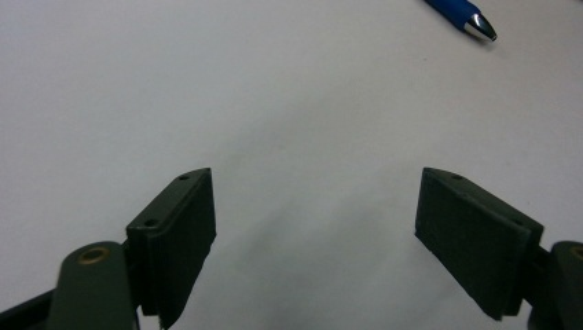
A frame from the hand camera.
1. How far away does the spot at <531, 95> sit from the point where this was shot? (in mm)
Estimated at 143 mm.
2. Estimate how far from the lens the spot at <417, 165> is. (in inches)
Maybe 5.2 in.
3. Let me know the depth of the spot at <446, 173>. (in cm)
Depth: 8.8 cm.
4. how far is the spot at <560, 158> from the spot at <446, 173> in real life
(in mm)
It comes to 80 mm.
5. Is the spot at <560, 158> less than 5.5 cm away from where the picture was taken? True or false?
false
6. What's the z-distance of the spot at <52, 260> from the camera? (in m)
The spot at <52, 260> sits about 0.130 m away.
